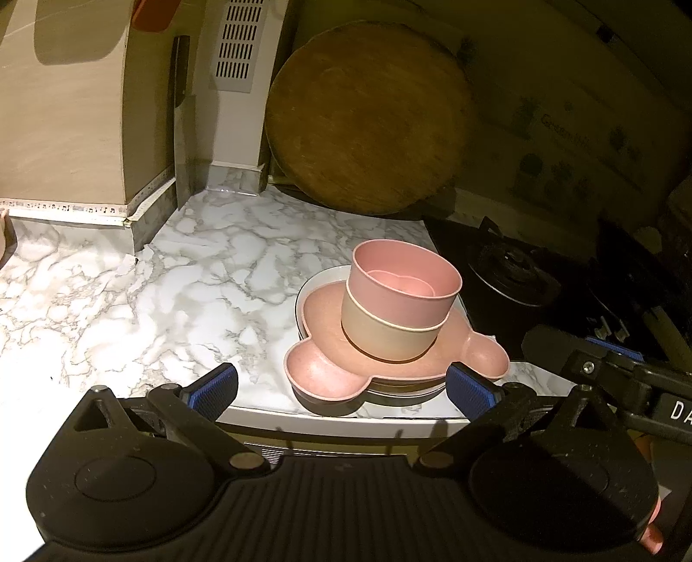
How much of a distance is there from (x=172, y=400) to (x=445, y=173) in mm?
616

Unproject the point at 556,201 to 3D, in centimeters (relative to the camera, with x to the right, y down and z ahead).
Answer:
(63.2, -25.5, 78.7)

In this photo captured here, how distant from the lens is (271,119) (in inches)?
19.98

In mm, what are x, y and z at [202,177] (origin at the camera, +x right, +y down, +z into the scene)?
(-280, -219, 579)

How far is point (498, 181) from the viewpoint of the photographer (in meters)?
0.76

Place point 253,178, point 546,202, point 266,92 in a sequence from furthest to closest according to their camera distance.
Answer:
point 546,202
point 253,178
point 266,92

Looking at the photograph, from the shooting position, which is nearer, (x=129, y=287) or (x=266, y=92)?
(x=129, y=287)

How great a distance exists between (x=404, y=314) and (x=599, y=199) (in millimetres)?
969

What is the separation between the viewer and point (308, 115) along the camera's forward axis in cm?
50.7

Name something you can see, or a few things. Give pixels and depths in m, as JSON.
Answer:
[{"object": "marble table", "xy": [129, 303], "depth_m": 0.337}]

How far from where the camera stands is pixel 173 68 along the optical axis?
1.162 feet

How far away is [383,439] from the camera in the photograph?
30.6 centimetres

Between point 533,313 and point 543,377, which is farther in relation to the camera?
point 533,313

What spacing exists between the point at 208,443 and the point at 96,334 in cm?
33.5

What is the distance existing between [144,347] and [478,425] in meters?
0.34

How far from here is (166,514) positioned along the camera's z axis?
3.9 cm

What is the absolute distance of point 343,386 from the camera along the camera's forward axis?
27.0 centimetres

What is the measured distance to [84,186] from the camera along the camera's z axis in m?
0.33
